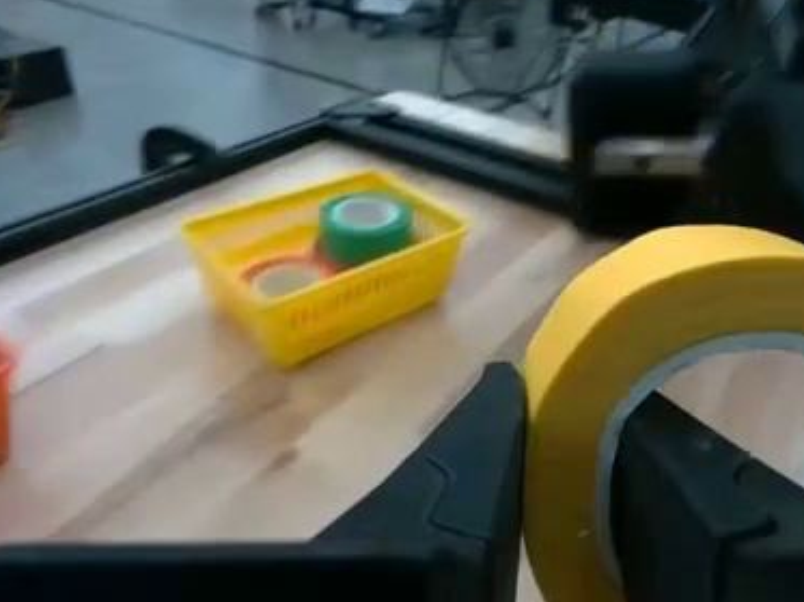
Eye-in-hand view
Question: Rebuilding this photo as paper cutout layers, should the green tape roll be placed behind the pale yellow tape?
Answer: Yes

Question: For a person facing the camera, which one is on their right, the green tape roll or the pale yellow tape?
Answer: The green tape roll

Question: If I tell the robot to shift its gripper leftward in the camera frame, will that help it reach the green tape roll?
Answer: Yes

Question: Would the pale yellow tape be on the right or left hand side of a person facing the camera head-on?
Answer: Left

